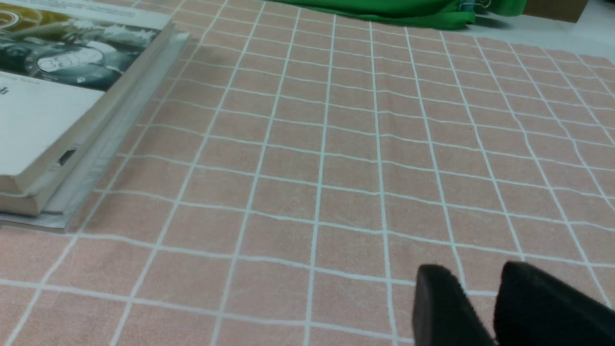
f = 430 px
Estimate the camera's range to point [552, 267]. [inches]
12.0 inches.
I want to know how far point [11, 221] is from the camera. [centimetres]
27.0 centimetres.
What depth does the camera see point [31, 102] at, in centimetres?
30.2 centimetres.
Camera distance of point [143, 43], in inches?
15.6 inches.
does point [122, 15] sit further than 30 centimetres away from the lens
Yes.
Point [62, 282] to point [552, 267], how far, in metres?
0.312 metres.
